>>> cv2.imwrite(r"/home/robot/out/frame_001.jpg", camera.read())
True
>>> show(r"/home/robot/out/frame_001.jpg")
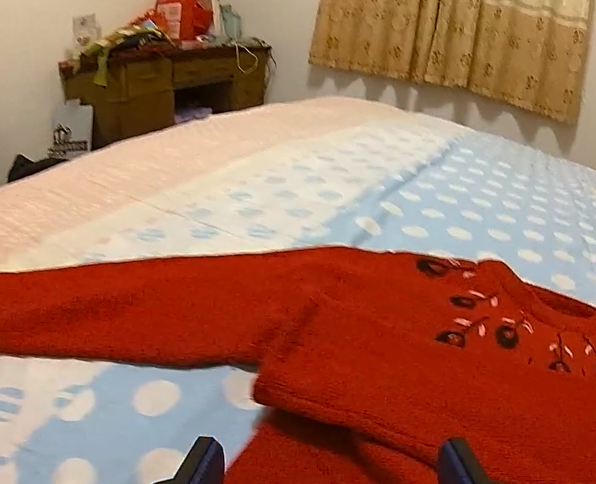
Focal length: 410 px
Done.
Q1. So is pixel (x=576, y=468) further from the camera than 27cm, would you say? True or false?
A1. False.

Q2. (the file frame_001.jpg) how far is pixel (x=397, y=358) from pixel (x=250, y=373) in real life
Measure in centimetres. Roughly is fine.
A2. 9cm.

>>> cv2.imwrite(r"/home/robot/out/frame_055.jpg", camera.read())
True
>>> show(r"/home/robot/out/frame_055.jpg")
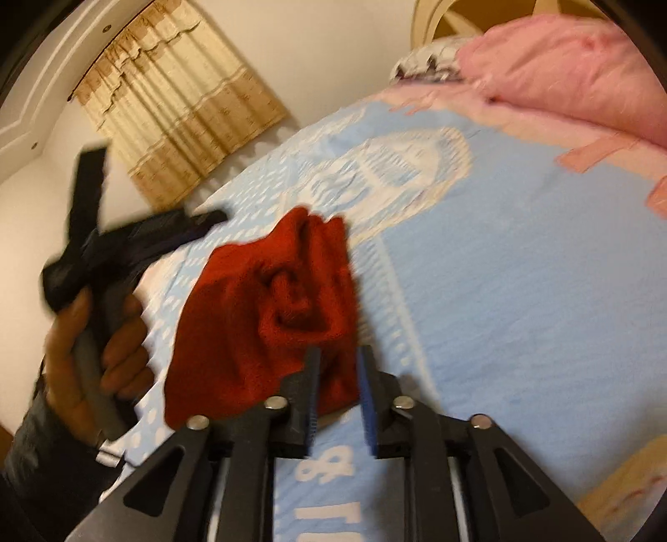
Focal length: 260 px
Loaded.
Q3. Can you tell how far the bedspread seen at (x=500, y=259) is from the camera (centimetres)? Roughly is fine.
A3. 14cm.

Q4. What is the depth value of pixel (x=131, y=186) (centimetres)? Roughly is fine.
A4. 174cm.

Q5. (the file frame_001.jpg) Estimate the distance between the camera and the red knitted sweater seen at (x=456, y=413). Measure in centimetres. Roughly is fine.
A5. 19cm.

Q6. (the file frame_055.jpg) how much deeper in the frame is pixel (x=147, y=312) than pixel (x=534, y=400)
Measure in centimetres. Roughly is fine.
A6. 48cm.

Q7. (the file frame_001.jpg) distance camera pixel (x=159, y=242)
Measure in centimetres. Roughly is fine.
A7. 39cm.

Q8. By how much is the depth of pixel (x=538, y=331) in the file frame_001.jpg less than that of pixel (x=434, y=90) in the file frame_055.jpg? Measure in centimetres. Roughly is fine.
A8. 26cm.

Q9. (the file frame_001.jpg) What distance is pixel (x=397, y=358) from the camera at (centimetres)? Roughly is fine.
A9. 22cm.

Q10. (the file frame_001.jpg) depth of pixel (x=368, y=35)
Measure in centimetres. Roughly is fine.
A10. 206cm.

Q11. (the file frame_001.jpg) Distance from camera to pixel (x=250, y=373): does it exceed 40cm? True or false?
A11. False.

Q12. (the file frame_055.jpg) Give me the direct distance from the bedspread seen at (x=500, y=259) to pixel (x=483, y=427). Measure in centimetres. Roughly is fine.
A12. 12cm.

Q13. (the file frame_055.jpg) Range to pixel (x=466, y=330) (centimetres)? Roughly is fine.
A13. 13cm.

